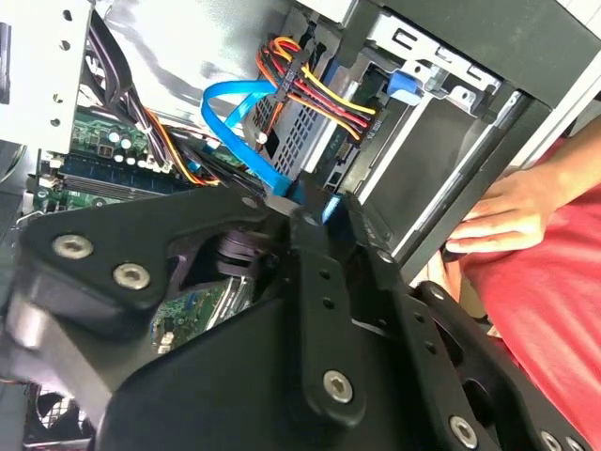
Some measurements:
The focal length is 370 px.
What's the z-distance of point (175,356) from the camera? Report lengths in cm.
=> 6 centimeters
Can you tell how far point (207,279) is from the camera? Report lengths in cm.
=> 10 centimeters
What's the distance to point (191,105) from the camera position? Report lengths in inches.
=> 13 inches
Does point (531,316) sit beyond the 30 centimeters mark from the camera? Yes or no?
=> Yes
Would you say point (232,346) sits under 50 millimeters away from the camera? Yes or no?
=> No
